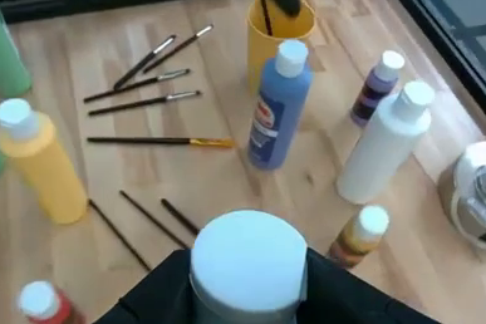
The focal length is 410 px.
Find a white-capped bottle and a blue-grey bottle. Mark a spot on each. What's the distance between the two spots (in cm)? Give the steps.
White-capped bottle: pixel (399, 122), depth ≈ 36.4 cm
Blue-grey bottle: pixel (285, 82), depth ≈ 38.3 cm
Gap across the image ≈ 10.7 cm
Depth gap = 38.3 − 36.4 = 1.9 cm
Straight-line distance = √(gap across the image² + depth gap²) = √(10.7² + 1.9²) = 10.9 cm
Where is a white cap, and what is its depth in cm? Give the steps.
Pixel: (249, 249)
Edges: (191, 282), (304, 282)
Apparent span = 304 − 191 = 113 px
True span ≈ 2.4 cm
Distance from the camera = focal length × true span ÷ apparent span = 410 × 2.4 ÷ 113 = 8.7 cm
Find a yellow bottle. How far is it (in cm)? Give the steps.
Pixel: (29, 145)
Edges: (21, 174), (61, 145)
Apparent span = √((61 − 21)² + (174 − 145)²) = 49 px
True span ≈ 4.3 cm
Distance from the camera = focal length × true span ÷ apparent span = 410 × 4.3 ÷ 49 = 36.0 cm
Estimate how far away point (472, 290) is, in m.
0.433
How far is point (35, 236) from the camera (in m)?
0.447
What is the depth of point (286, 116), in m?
0.412
